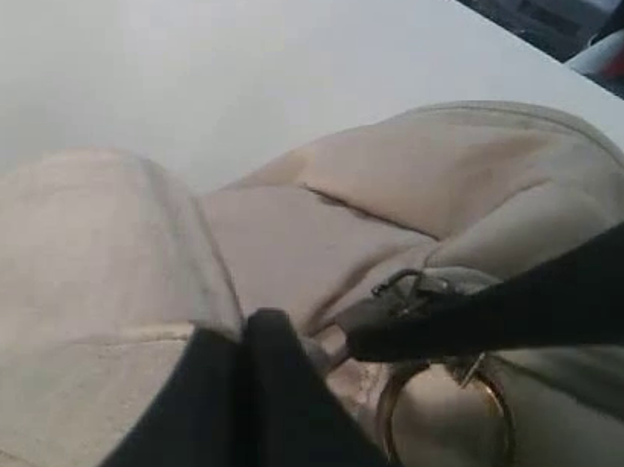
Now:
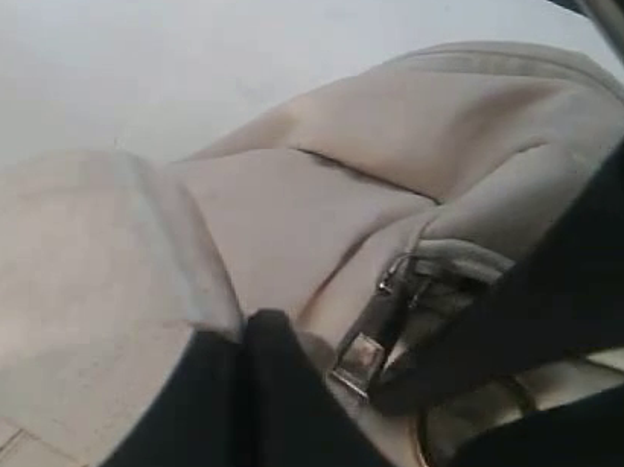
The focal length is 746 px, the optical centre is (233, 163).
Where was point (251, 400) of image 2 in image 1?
on the gripper
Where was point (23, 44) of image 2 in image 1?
[129, 81]
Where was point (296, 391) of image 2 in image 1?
on the gripper
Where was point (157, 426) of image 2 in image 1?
on the gripper
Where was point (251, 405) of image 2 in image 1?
on the gripper
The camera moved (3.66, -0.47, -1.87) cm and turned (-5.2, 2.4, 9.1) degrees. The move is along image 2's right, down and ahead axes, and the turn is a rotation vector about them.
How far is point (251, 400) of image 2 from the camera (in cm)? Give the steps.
Match in image 1: it moves with the camera, so can't triangulate
Depth ≈ 9.3 cm
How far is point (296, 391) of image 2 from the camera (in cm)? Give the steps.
Match in image 1: it moves with the camera, so can't triangulate
Depth ≈ 8.9 cm
